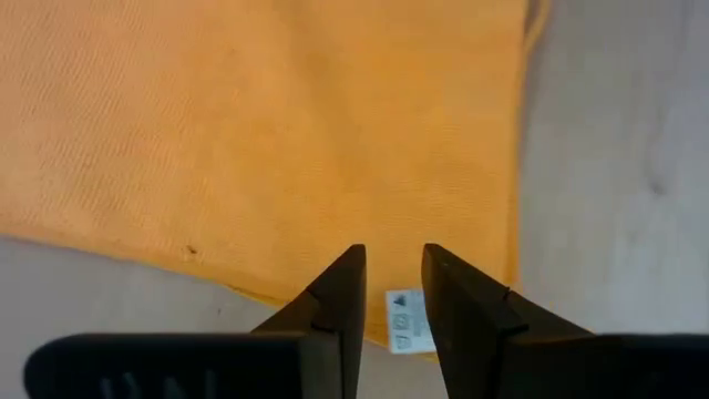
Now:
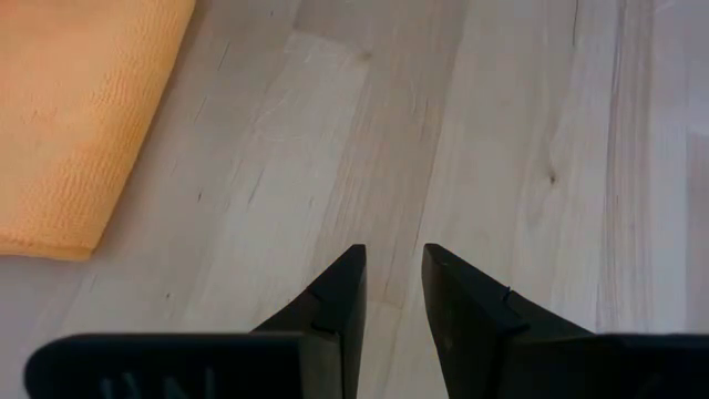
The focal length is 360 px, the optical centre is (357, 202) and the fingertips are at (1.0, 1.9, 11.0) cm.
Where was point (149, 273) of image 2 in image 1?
[194, 282]
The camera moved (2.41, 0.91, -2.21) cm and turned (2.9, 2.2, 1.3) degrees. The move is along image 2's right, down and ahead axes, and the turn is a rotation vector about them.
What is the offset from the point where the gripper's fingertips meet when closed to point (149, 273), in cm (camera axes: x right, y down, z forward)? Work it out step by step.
In image 1: (194, 282)
Lens distortion: small
Corrected for the turn = (194, 282) rotated by (-2.9, -2.2, -1.3) degrees = (177, 307)
Shift in y = 307 - 273 = 34 px
Pixels from centre = 307 - 202 = 105 px
Depth = (focal length * move down - pixels from centre * move ahead) / shift = (360 * 0.91 - 105 * (-2.21)) / 34 = (327.6 - (-232.05)) / 34 = 559.65 / 34 = 16.5 cm
Right of the camera: about -9.7 cm
Down from the camera: about 3.3 cm
From the fingertips = (right, down, depth) - fingertips = (-9.7, 3.3, 16.5) - (1.0, 1.9, 11.0) = (-10.7, 1.4, 5.5) cm
Between the fingers? no
